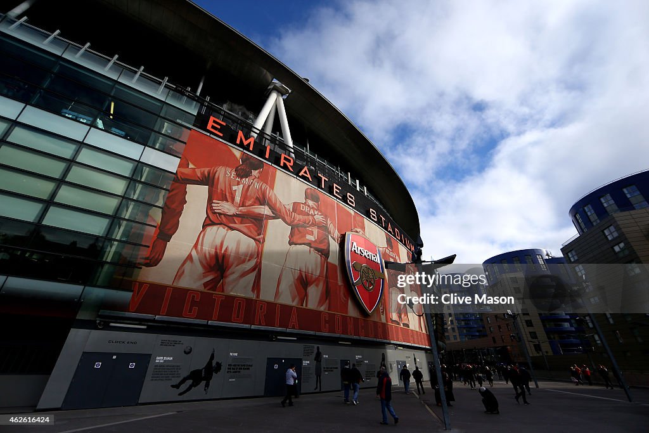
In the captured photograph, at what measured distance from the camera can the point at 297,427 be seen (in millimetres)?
7977

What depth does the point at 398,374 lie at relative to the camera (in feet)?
85.8

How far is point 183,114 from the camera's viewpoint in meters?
18.1

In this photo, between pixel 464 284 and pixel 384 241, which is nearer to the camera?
pixel 384 241

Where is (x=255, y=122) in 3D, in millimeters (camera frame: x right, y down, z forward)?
(-6762, -9223, 25219)

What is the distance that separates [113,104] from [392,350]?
30449mm

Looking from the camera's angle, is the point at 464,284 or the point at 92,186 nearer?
the point at 92,186

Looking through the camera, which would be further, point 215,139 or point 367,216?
point 367,216

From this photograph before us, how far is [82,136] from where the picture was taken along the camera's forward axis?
13820 mm

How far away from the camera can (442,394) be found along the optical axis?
7910 millimetres

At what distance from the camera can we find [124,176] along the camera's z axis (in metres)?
14.3

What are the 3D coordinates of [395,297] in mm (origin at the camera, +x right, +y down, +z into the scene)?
(8145, 9195, 29297)

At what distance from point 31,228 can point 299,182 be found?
645 inches

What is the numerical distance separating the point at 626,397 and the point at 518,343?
61.0 metres

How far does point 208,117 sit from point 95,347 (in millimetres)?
15798

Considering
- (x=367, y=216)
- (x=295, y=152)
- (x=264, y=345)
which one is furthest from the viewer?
(x=367, y=216)

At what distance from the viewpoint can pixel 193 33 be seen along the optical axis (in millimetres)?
24016

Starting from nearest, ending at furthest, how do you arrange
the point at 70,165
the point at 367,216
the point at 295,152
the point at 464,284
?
1. the point at 70,165
2. the point at 295,152
3. the point at 367,216
4. the point at 464,284

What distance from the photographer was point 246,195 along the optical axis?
19.0m

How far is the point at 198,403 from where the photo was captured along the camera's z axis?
1261 centimetres

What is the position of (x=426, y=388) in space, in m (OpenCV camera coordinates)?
(9.60, 16.10, 24.05)

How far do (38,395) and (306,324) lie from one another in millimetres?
13193

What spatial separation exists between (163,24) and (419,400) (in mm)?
35644
